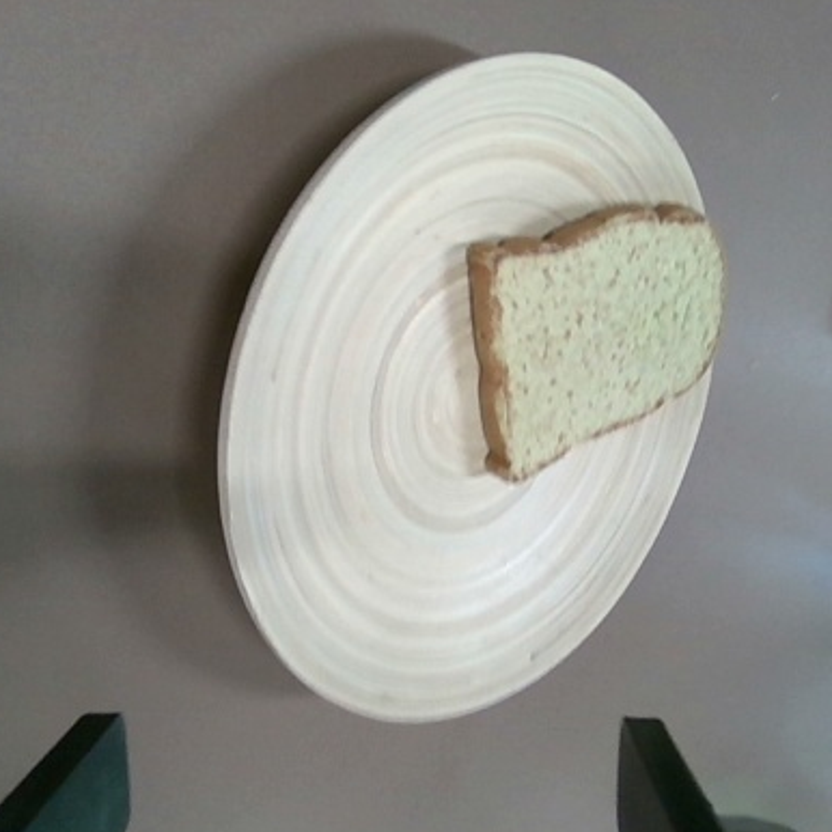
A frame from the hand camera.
Is the plate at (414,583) less than 19 cm from the gripper's fingertips? (Y/N) N
I need to center on the bread at (598,317). Shift left or right? Pretty sure it's right.
How far forward until the jaws are level with the bread at (598,317)? Measure in cm. Roughly is fine. 25 cm in the pointing direction.
